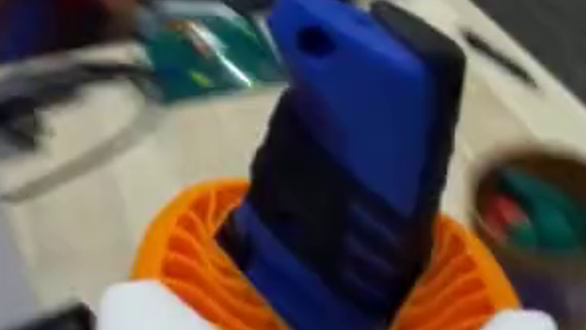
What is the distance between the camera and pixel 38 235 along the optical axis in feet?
2.439

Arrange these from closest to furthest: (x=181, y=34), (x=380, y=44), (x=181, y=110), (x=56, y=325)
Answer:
(x=380, y=44), (x=56, y=325), (x=181, y=110), (x=181, y=34)

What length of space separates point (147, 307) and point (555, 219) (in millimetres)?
536

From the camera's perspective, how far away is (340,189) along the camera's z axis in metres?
0.167

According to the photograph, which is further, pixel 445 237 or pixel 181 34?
pixel 181 34

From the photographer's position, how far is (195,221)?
0.175 m

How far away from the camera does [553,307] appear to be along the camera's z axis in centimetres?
57.5

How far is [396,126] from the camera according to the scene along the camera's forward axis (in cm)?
16.2

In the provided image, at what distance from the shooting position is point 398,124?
16.2 cm

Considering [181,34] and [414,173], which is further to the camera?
[181,34]

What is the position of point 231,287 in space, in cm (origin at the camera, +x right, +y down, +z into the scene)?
(-1.4, 2.7, 16.2)

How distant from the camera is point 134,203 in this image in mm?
776

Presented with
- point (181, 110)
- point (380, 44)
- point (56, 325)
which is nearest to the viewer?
point (380, 44)

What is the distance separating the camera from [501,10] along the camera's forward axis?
9.734 feet

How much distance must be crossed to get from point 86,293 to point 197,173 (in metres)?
0.190

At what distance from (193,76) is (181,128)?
108 mm

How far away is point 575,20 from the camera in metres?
2.887

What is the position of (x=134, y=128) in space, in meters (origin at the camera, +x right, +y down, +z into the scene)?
(-0.188, -0.043, 0.885)

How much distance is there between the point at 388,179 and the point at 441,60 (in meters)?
0.029

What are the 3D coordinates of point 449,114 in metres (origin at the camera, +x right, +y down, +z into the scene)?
(0.036, -0.011, 0.163)

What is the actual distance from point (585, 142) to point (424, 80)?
29.87 inches

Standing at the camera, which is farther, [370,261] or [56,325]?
[56,325]

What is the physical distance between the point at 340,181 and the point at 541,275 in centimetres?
43.6
